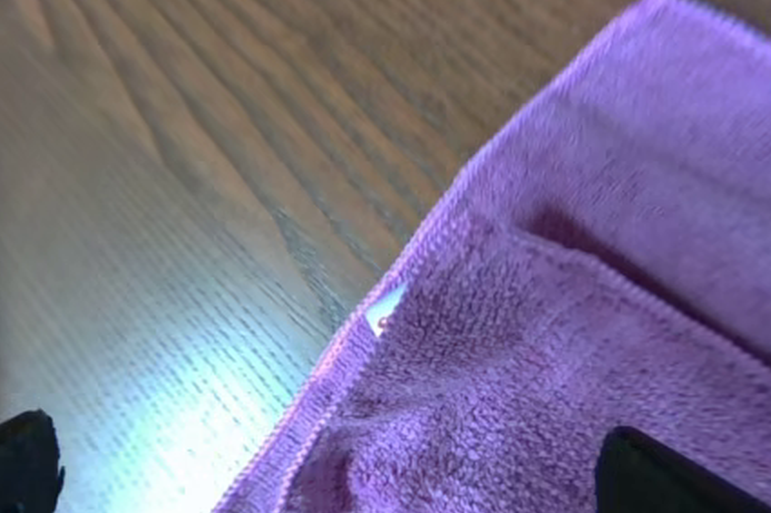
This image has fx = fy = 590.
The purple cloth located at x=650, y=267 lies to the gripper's right.
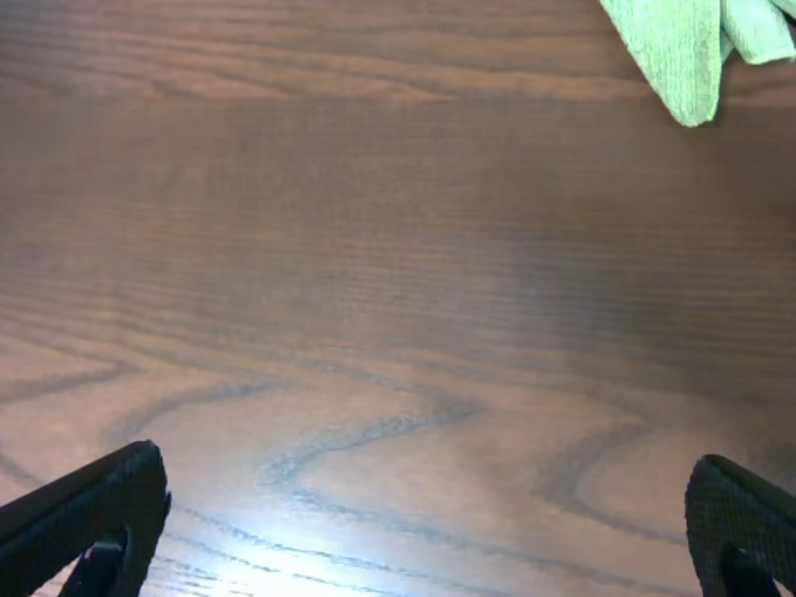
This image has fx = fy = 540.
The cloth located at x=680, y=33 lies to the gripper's right.
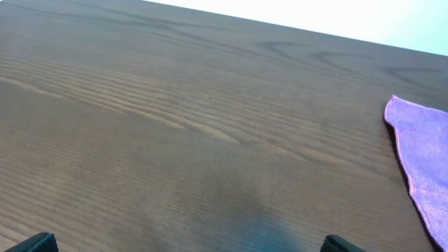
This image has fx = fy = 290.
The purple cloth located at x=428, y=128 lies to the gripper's right.
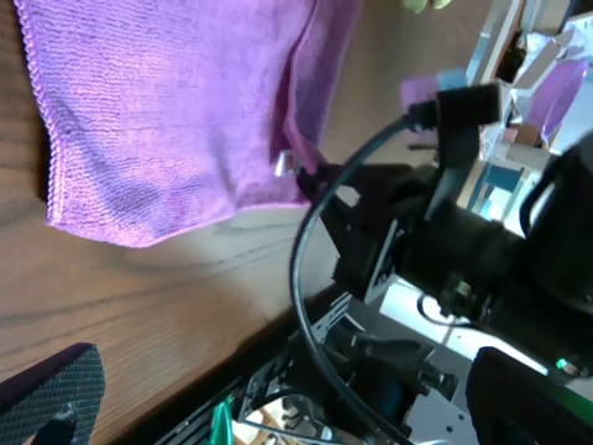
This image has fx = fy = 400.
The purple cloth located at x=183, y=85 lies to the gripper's left.
